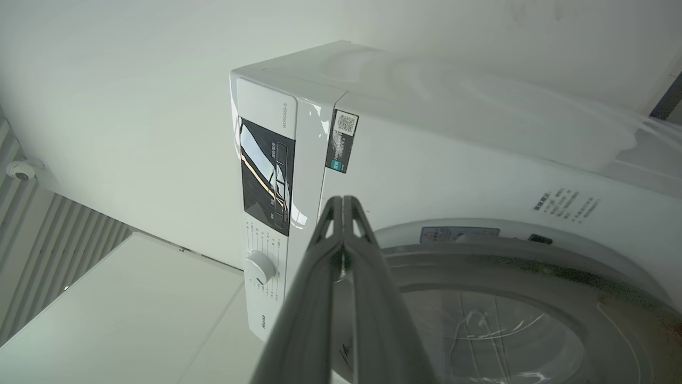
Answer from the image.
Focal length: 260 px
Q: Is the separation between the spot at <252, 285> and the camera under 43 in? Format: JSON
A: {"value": true}
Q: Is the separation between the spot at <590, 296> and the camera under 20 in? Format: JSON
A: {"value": true}
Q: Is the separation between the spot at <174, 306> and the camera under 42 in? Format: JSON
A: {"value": false}
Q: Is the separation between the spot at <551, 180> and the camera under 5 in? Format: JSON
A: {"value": false}
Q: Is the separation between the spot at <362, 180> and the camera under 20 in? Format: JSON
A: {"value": true}
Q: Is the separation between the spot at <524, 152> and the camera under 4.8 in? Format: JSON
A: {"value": false}
